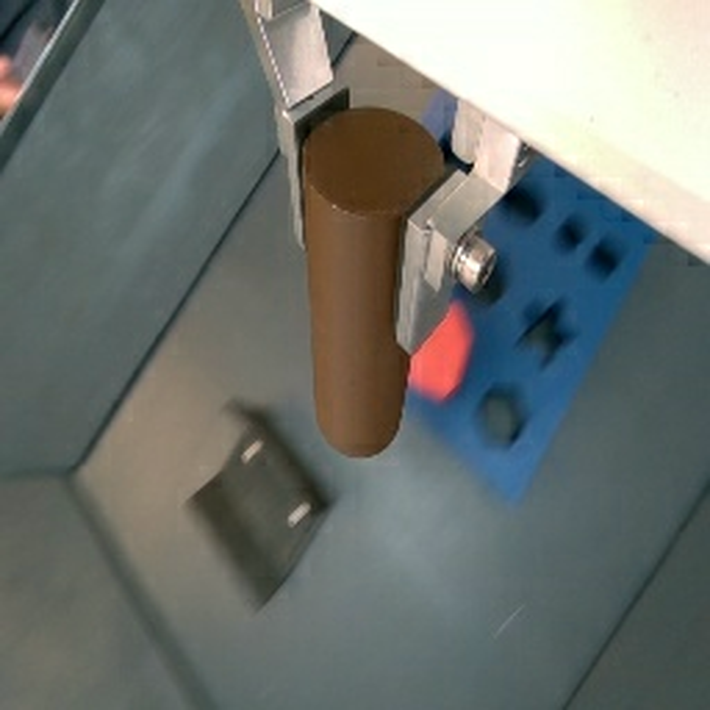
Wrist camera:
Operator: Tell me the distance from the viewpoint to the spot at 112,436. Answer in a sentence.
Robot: The spot at 112,436 has a depth from the camera of 54.8cm.
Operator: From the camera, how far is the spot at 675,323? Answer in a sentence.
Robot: Along the camera's viewing axis, the spot at 675,323 is 40.5cm out.
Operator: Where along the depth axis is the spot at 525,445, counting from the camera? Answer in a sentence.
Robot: In this image, the depth of the spot at 525,445 is roughly 37.9cm.
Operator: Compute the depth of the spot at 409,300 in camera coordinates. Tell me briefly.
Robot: Measured from the camera, the spot at 409,300 is 12.6cm away.
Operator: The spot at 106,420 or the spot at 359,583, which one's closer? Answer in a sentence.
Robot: Measured from the camera, the closer of the spot at 359,583 and the spot at 106,420 is the spot at 359,583.
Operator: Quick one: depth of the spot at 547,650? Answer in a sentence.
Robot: The picture puts the spot at 547,650 at a depth of 39.8cm.
